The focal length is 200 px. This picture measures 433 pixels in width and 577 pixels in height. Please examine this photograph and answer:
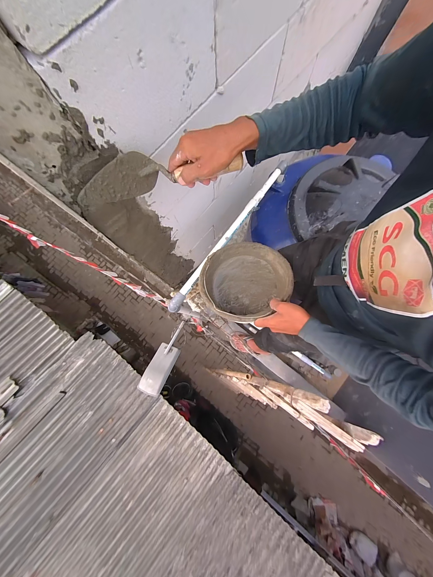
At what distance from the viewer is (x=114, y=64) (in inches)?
10.87

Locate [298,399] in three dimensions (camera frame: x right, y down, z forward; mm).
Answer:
(423, 563, 1056)

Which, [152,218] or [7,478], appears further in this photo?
[7,478]

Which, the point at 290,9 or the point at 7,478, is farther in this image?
the point at 7,478

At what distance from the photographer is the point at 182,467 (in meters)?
1.87

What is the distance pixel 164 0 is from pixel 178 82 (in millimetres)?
98

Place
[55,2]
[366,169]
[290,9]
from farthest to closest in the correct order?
[366,169] → [290,9] → [55,2]

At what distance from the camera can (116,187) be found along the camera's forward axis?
1.254 ft

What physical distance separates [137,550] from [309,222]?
8.937ft

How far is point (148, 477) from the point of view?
6.060 ft

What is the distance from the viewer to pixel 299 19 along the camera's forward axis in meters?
0.51

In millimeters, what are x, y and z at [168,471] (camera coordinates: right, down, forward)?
(-434, 1648, 1877)

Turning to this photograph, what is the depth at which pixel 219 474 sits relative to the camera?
6.174 feet

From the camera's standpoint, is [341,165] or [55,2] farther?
[341,165]

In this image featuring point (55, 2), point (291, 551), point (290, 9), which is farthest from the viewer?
point (291, 551)

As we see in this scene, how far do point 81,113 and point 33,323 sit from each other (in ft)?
8.63

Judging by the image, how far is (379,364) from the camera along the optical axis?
0.35m

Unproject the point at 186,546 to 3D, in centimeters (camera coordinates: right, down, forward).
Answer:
(-24.4, 211.7, 172.8)

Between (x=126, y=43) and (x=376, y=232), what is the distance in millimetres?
446

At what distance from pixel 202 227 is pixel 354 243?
28.08 inches

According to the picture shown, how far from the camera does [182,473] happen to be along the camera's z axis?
6.066 ft

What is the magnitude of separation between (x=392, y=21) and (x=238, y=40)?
1.07 metres

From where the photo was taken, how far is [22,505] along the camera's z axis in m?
1.73
